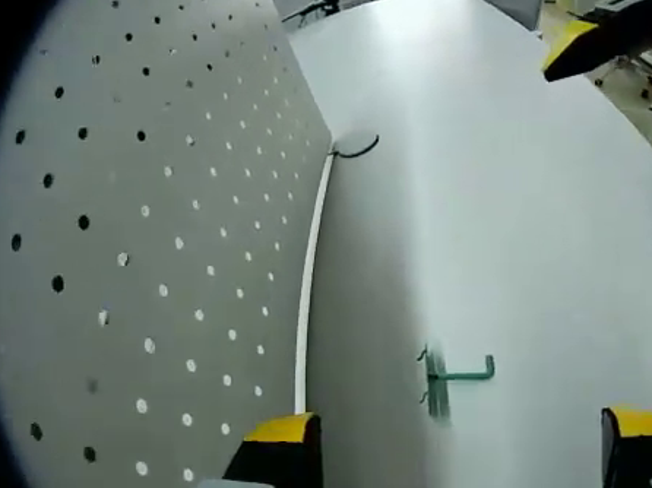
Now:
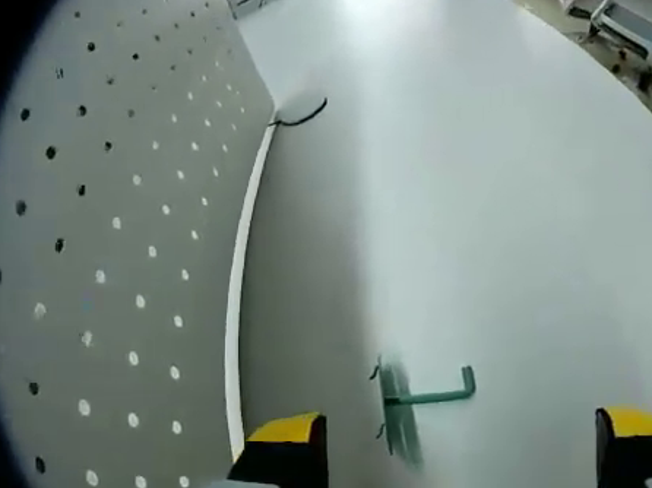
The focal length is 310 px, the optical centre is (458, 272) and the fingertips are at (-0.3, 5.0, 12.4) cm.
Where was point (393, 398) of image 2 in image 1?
[433, 375]
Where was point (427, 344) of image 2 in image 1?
[461, 336]
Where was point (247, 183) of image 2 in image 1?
[313, 209]
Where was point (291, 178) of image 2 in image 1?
[351, 206]
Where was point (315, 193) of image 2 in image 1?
[372, 220]
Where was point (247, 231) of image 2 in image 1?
[314, 255]
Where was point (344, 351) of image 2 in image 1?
[396, 339]
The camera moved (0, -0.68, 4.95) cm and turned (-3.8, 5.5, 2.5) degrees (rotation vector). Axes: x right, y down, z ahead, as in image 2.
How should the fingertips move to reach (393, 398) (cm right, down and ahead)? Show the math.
Same point in image 1: (433, 375)
Lens distortion: too large to triangulate
Depth ~ 12.5 cm
Right of the camera ~ -2.8 cm
Down from the camera ~ 5.5 cm
Offset = (right, down, depth) - fingertips = (-2.8, 5.5, 12.5) - (-0.3, 5.0, 12.4) = (-2.5, 0.5, 0.1) cm
Between the fingers? maybe
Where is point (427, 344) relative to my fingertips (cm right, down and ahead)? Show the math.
Same point in image 1: (461, 336)
Lens distortion: small
Without the rotation = (461, 336) rotated by (3.8, -5.5, -2.5) degrees = (434, 315)
Parallax in y = 315 - 344 = -29 px
Pixels from centre = 315 - 272 = 43 px
Depth = (focal length * move down - pixels from centre * move ahead) / parallax = (310 * (-0.68) - 43 * 4.95) / (-29) = (-210.8 - 212.85) / (-29) = -423.65 / (-29) = 14.6 cm
Right of the camera = (x - centre x) * depth / focal length = (427 - 458) * 14.6 / 310 = -1.5 cm
Down from the camera = (y - centre y) * depth / focal length = (344 - 272) * 14.6 / 310 = 3.4 cm
Offset = (right, down, depth) - fingertips = (-1.5, 3.4, 14.6) - (-0.3, 5.0, 12.4) = (-1.2, -1.6, 2.2) cm
Between the fingers? no
